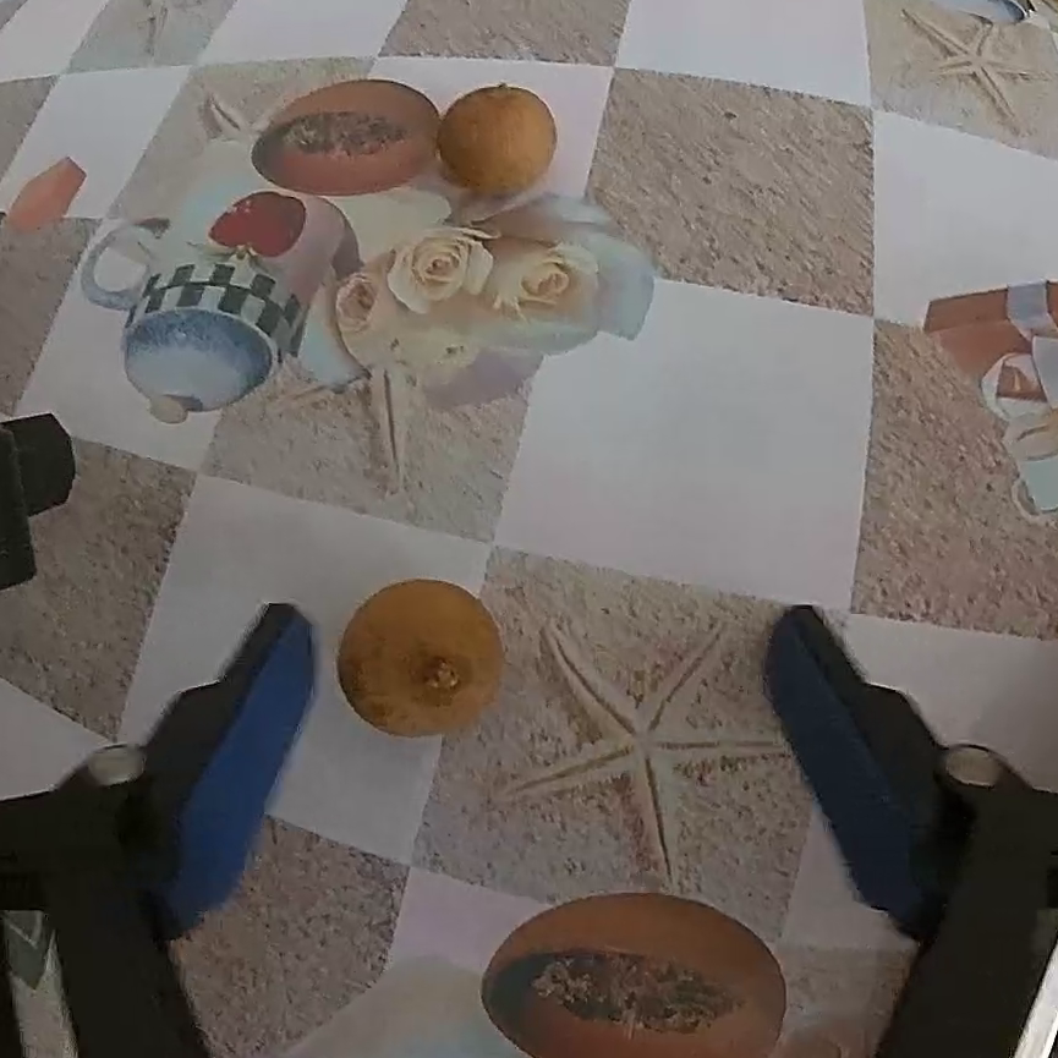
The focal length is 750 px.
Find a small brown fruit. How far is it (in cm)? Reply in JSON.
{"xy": [418, 669], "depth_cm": 10.8}
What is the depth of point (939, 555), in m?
0.12
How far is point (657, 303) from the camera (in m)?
0.15
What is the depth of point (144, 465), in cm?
15.2
